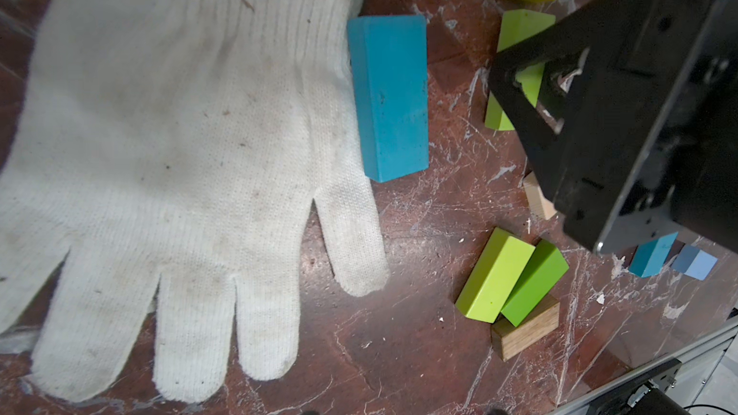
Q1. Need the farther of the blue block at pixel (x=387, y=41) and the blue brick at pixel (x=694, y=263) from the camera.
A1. blue brick

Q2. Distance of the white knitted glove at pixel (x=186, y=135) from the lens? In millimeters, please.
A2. 118

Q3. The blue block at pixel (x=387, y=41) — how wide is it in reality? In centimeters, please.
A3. 3.2

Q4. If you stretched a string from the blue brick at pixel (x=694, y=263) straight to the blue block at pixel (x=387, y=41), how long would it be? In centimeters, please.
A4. 40.4

